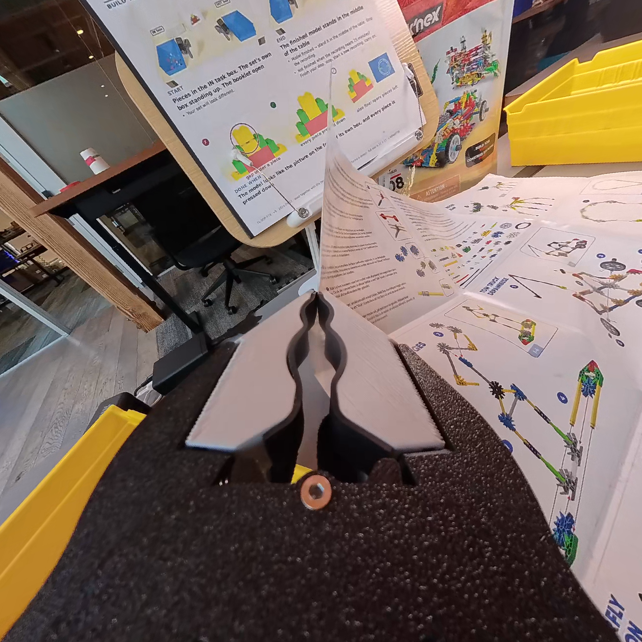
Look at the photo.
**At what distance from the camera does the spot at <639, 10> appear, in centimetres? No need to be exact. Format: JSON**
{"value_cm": 61}

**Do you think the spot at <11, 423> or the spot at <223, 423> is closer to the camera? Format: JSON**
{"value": "spot at <223, 423>"}

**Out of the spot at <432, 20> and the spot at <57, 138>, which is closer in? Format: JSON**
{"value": "spot at <432, 20>"}

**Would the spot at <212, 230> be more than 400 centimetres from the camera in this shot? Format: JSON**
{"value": false}

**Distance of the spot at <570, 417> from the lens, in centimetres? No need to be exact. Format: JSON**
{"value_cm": 20}

